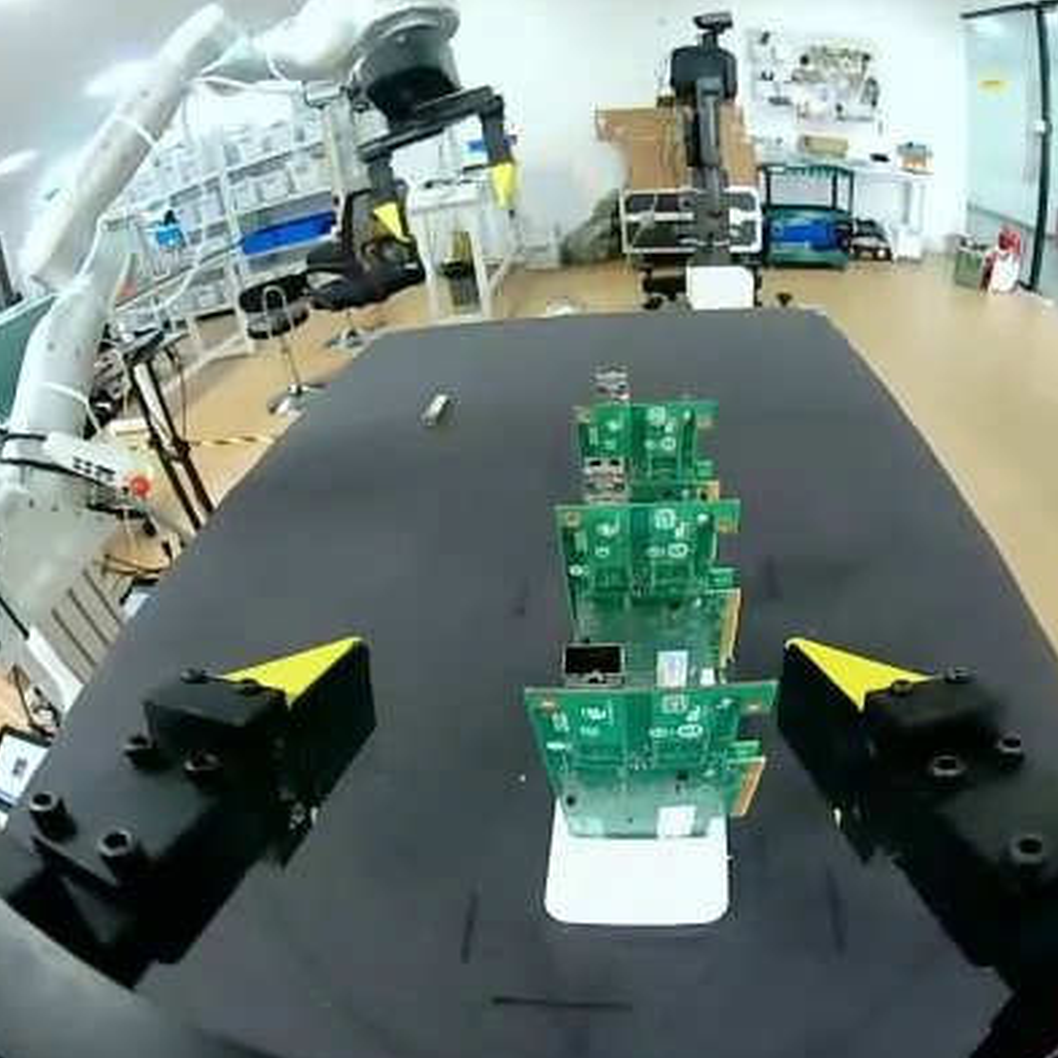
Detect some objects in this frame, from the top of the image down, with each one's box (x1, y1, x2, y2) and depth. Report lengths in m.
- cardboard box: [598, 105, 756, 188], 3.387 m
- black office chair: [237, 272, 323, 415], 2.271 m
- green circuit board: [576, 401, 716, 501], 0.273 m
- green circuit board: [557, 501, 740, 619], 0.210 m
- green circuit board: [525, 681, 778, 837], 0.157 m
- white plastic base: [544, 805, 730, 926], 0.197 m

